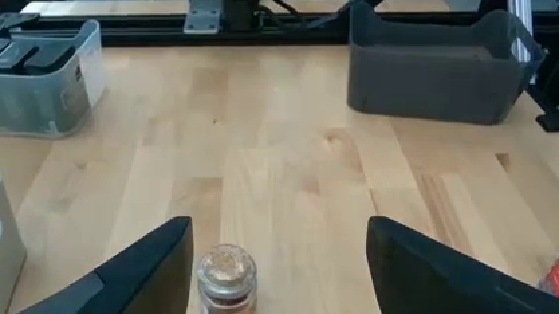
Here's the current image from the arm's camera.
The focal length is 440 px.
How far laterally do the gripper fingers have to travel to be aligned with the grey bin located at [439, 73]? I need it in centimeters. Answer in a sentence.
It comes to 20.1 centimetres to the right.
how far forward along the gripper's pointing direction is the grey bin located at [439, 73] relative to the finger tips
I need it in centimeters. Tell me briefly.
36.8 centimetres from the fingertips.
